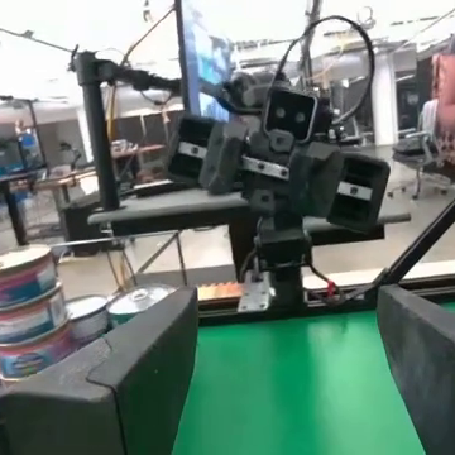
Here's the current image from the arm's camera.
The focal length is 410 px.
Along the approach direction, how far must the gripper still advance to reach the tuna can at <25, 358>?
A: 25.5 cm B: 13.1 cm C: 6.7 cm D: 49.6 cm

A

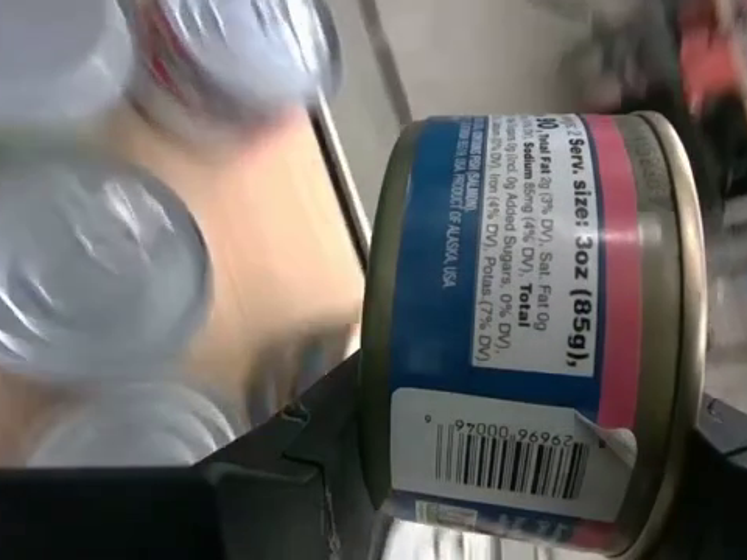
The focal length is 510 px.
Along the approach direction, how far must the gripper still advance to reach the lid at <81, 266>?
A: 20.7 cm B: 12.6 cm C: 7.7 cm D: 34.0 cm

C

